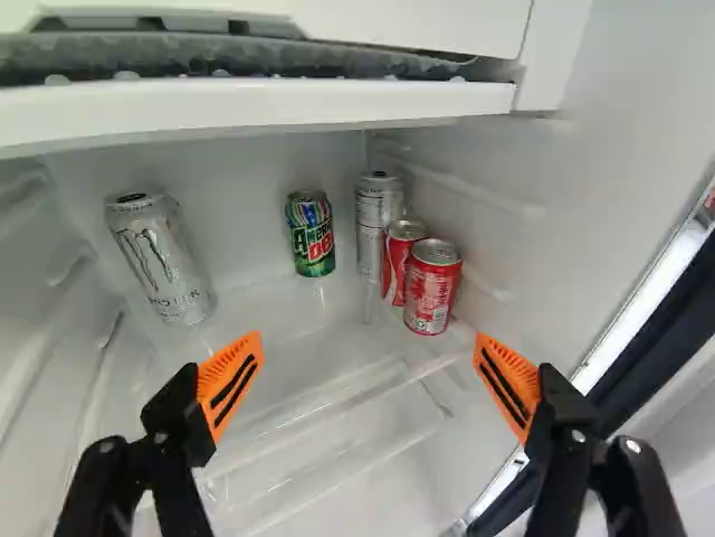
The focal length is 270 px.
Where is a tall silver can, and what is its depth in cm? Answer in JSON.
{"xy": [378, 224], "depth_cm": 34.6}
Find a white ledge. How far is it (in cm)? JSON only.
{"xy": [258, 103], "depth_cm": 10.6}
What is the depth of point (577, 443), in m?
0.100
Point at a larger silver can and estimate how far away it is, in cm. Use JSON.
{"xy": [162, 261], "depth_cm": 27.6}
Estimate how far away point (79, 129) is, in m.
0.086
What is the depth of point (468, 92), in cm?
14.6
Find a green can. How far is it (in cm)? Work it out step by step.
Location: (312, 235)
Edge pixels: (306, 190), (314, 277)
Apparent size = sqrt((314 - 306)**2 + (277 - 190)**2) = 87 px
True size ~ 12.7 cm
Depth = focal length * true size / apparent size = 270 * 12.7 / 87 = 39.4 cm
